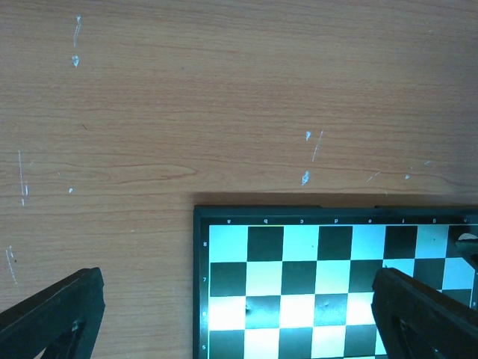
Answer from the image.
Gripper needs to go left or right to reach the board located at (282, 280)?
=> Right.
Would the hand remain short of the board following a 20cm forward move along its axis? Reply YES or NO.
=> NO.
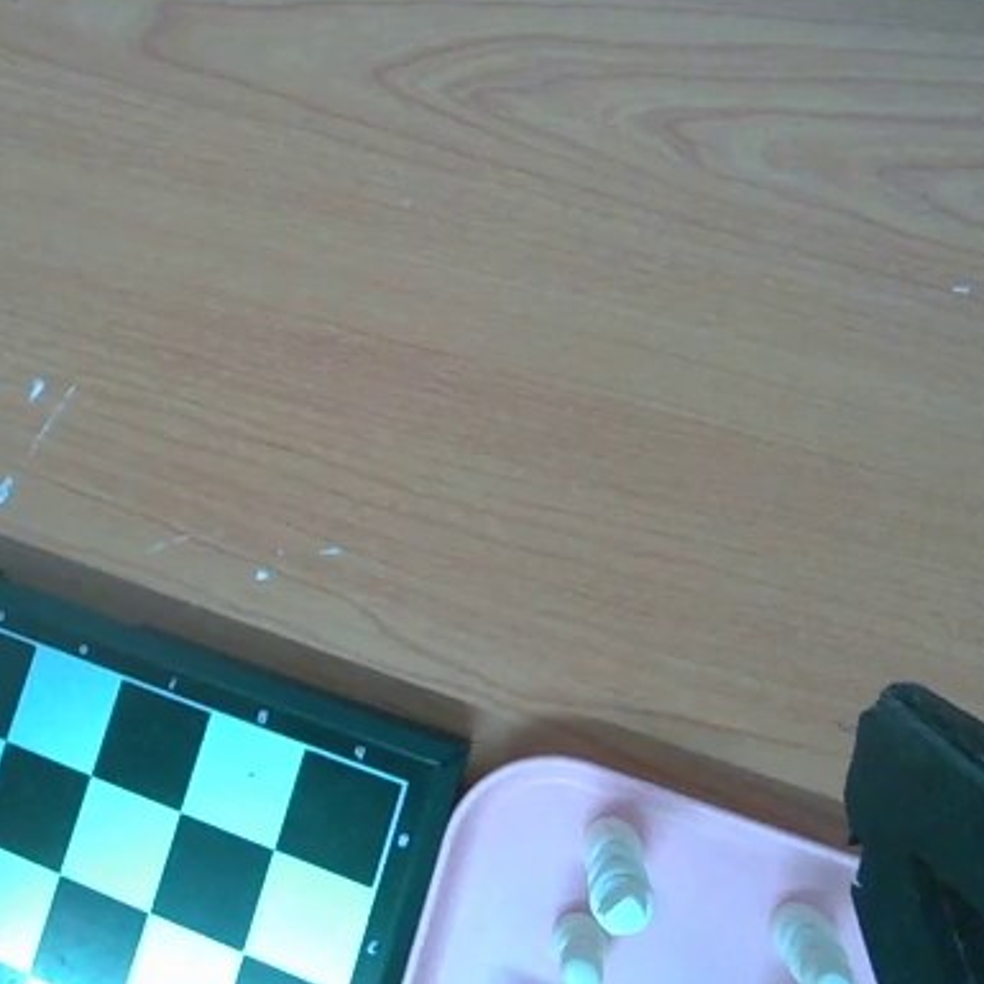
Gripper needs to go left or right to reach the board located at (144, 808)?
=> Left.
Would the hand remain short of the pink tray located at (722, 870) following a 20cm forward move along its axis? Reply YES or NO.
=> NO.
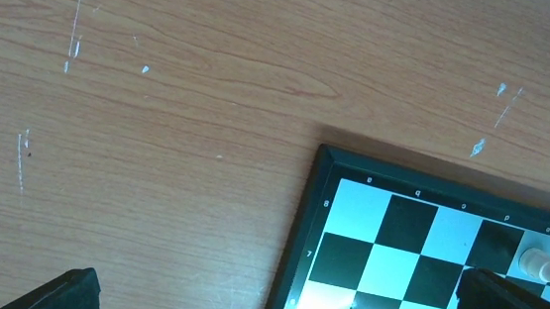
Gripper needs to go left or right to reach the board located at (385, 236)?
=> Right.
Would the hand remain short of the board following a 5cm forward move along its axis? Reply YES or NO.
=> YES.
